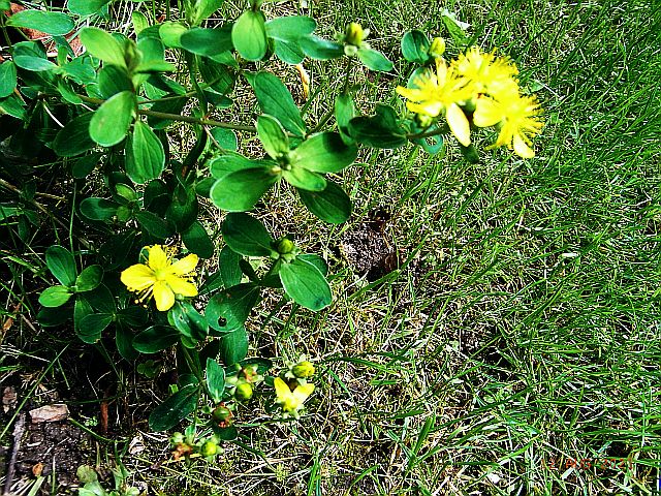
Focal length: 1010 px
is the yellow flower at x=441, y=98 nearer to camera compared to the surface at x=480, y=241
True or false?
true

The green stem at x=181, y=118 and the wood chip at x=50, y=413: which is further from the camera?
wood chip

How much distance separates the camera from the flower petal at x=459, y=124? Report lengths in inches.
11.2

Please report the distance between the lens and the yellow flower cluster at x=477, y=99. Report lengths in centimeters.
29.0

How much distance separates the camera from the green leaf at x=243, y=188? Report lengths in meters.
0.287

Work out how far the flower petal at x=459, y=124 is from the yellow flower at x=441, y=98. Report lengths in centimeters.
1.1

